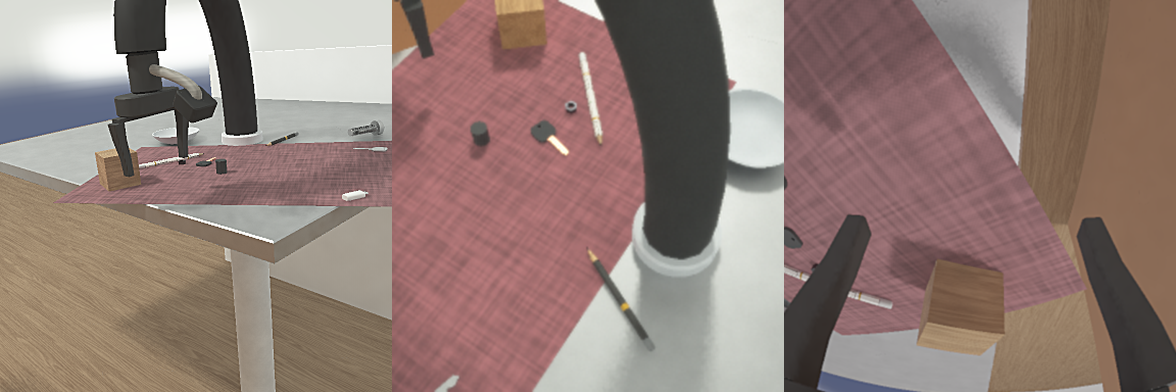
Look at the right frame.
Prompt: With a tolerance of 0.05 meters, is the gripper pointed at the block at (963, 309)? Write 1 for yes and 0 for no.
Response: 0

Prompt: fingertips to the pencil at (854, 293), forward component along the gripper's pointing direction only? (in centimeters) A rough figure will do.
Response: In the gripper's forward direction, the gap from the tips to the pencil at (854, 293) measures 5 centimeters.

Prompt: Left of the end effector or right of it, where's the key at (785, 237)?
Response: The key at (785, 237) lies to the gripper's left.

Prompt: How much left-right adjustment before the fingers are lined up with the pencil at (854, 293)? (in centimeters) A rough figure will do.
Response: The left/right displacement of the pencil at (854, 293) relative to the tool tip is 13 centimeters to the left.

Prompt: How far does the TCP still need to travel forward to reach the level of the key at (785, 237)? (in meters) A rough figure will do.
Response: Projected onto the approach axis, the distance from the fingertips to the key at (785, 237) comes to 0.05 meters.

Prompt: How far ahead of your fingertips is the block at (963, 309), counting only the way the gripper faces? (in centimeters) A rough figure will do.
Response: Along the gripper's pointing direction, the block at (963, 309) lies ahead of the fingertips by 1 centimeter.

